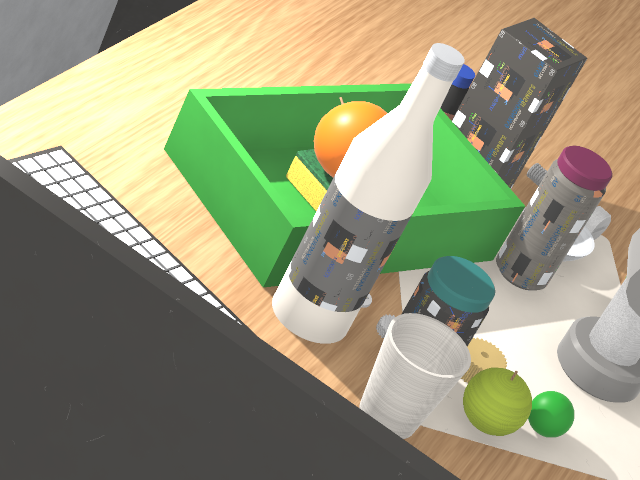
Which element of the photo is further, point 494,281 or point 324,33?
point 324,33

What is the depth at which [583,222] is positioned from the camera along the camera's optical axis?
171.6cm

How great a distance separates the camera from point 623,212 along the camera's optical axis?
1.970 meters

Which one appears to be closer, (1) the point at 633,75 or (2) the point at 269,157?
(2) the point at 269,157

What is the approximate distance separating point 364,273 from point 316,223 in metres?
0.061

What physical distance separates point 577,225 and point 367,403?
13.44 inches

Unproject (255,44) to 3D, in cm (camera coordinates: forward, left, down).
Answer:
(193.2, 7.2, -21.9)

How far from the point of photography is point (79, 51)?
10.260 feet

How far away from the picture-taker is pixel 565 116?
2.094m

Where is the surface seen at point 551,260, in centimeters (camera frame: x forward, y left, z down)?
(173.7, -23.3, 2.1)

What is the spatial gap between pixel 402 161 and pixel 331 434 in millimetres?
338

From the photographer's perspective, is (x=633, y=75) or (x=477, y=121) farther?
(x=633, y=75)

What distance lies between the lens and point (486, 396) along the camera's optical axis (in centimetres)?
152.7

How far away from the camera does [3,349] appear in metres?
1.300

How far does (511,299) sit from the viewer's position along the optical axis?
1.742 metres

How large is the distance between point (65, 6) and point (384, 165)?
161.0 centimetres

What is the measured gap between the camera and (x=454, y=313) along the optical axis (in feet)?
4.933
